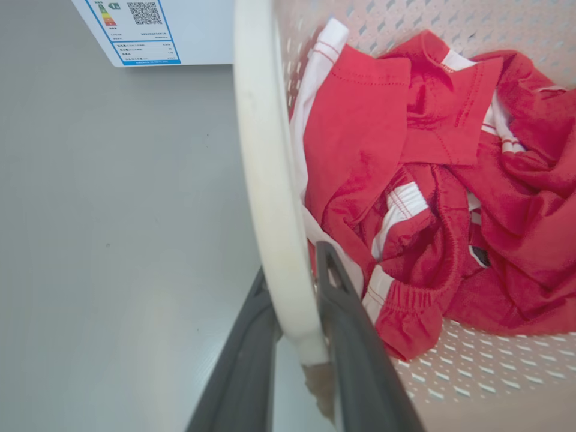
Of the two, the spot at pixel column 510, row 340 and the spot at pixel column 263, row 228, the one nearest the camera is the spot at pixel column 263, row 228.
Taking depth into account, the spot at pixel column 438, row 39 and the handle at pixel column 266, row 149 are 19 cm apart.
The camera is separated from the handle at pixel column 266, row 149 by 7 cm.
As far as I can tell, the spot at pixel column 210, row 174 is 21 cm from the camera.
